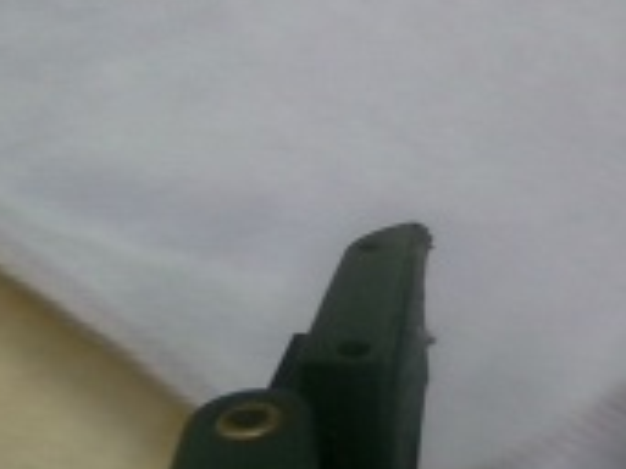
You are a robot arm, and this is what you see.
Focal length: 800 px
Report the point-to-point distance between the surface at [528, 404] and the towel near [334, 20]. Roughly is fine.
~11 centimetres

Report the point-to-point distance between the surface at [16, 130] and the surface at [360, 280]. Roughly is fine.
~11 centimetres

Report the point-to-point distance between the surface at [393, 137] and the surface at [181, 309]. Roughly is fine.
~7 centimetres

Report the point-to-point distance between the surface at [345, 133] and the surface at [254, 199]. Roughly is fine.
~3 centimetres

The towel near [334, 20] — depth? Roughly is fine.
~21 centimetres

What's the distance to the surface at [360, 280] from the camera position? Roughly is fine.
~9 centimetres

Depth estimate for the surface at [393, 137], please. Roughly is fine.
~19 centimetres

